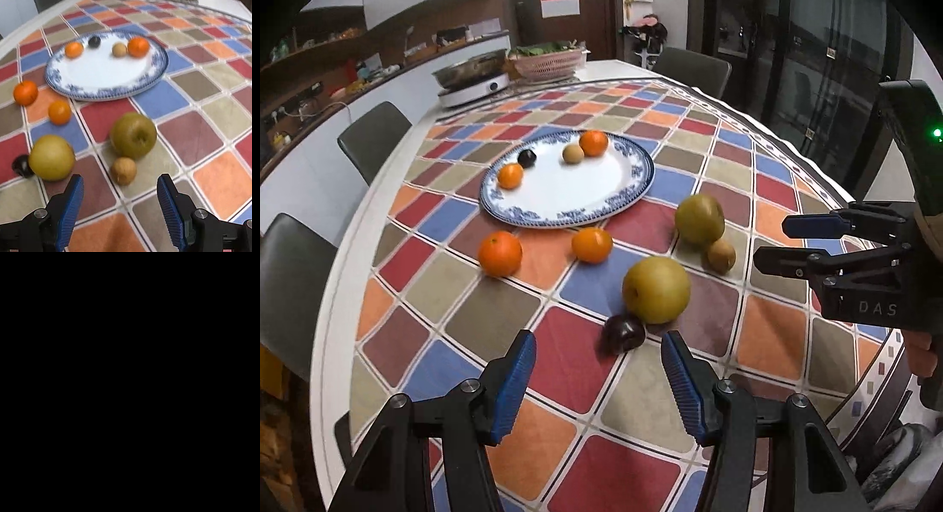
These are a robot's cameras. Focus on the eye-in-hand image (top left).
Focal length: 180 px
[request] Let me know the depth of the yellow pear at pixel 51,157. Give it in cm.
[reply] 16.5 centimetres
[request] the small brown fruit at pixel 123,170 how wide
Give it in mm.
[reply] 26 millimetres
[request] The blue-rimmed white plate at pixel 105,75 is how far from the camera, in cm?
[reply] 28.9 centimetres
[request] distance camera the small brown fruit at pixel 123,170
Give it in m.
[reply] 0.173 metres
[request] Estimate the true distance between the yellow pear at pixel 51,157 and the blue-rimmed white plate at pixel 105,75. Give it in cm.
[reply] 17.3 centimetres
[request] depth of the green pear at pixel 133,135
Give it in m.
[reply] 0.176 metres
